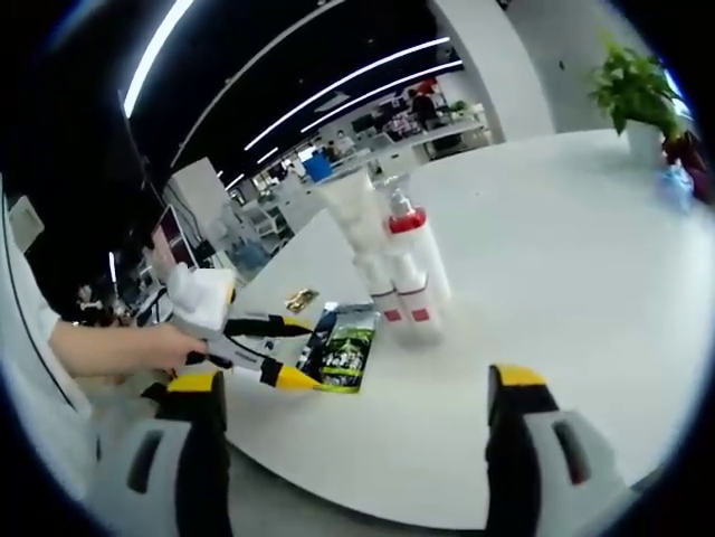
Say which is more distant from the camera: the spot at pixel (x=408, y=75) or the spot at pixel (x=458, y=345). spot at pixel (x=408, y=75)
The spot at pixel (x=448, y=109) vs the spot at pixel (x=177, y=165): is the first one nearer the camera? no
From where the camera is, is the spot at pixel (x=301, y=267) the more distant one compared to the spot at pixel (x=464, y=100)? no
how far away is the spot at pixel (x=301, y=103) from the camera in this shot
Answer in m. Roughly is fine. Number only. 4.0
